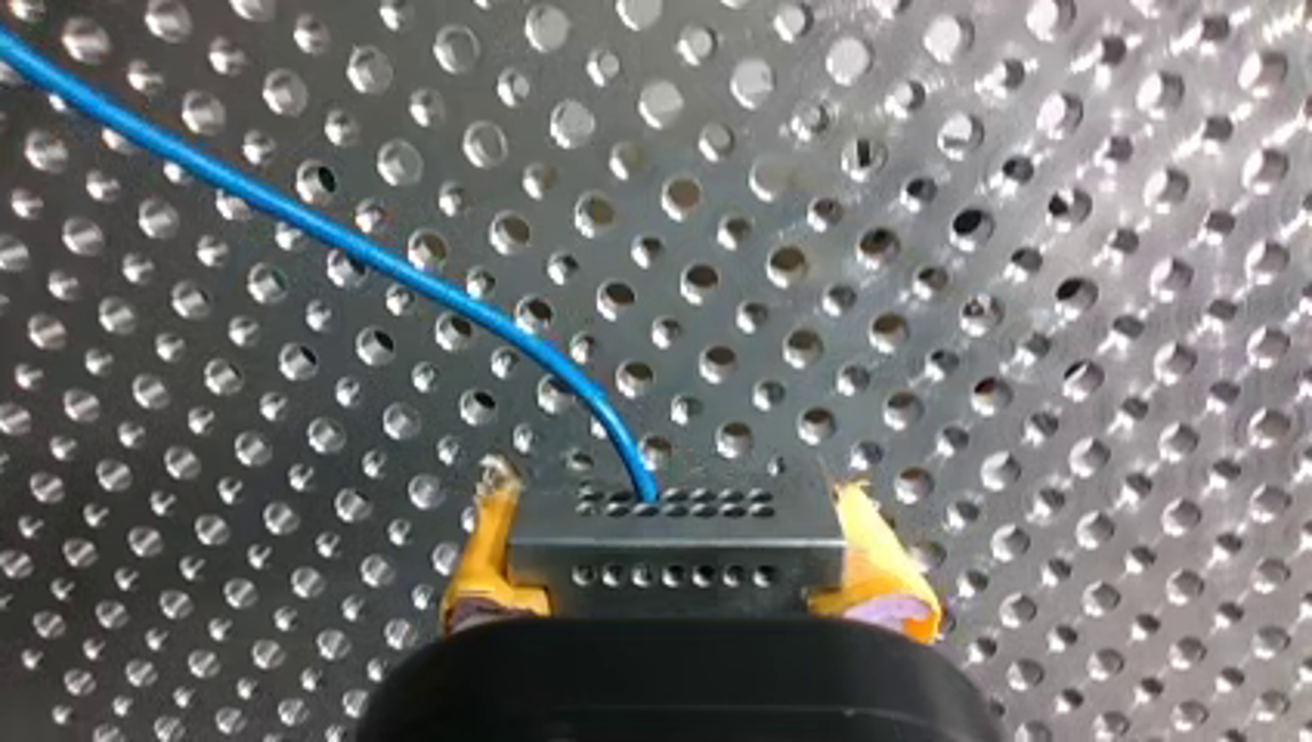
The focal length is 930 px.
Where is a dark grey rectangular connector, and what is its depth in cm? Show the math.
Position in the image: (725, 548)
Opposite edges: (511, 547), (842, 541)
Apparent span = sqrt((842 - 511)^2 + (547 - 541)^2) = 331 px
Actual span: about 4.3 cm
Distance = focal length * actual span / apparent span = 930 * 4.3 / 331 = 12.1 cm
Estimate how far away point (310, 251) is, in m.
0.22
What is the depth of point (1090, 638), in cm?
23.9
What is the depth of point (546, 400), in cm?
22.8
